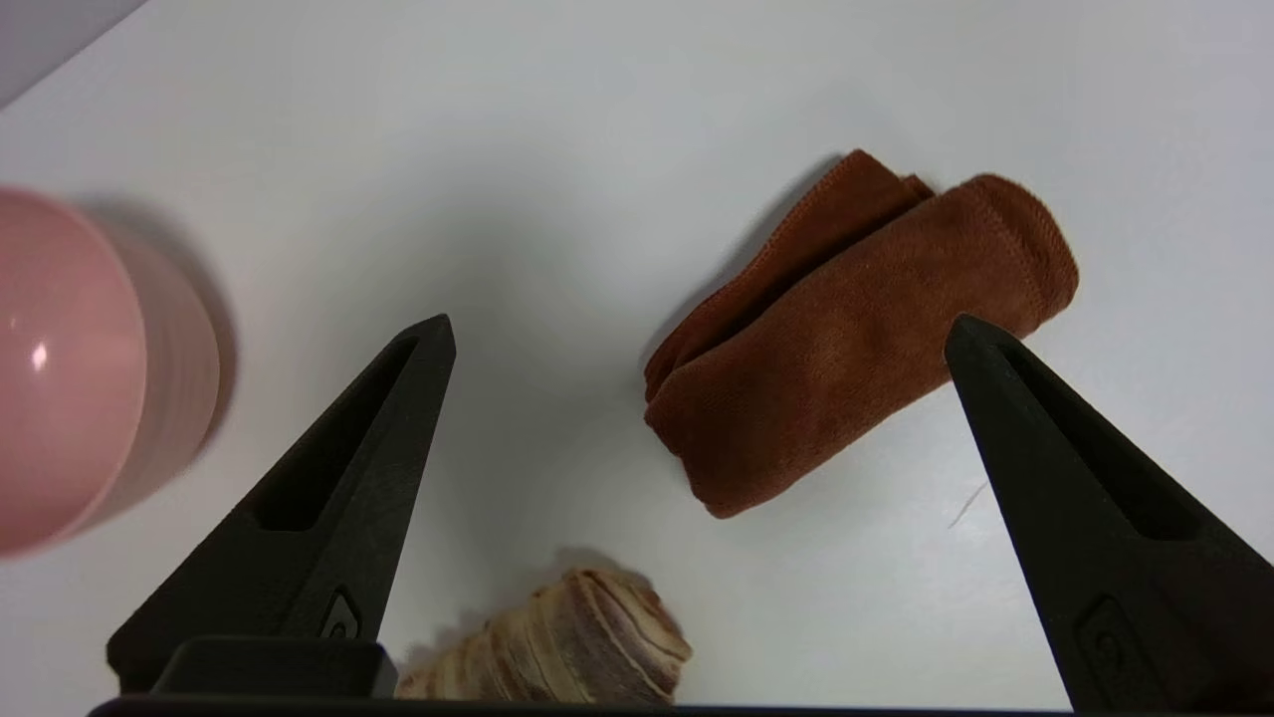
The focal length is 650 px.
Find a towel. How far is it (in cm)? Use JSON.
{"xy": [802, 352], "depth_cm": 22.4}
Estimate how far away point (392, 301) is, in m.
0.311
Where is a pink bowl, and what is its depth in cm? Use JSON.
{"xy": [107, 342], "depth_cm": 32.6}
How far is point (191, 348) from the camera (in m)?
0.278
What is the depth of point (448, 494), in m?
0.300
